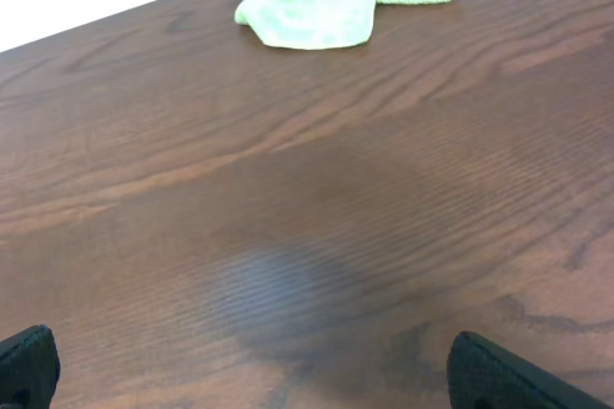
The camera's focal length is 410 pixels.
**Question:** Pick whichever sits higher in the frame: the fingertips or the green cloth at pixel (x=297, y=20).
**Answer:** the green cloth at pixel (x=297, y=20)

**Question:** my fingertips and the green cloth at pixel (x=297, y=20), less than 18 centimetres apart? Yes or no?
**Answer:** no

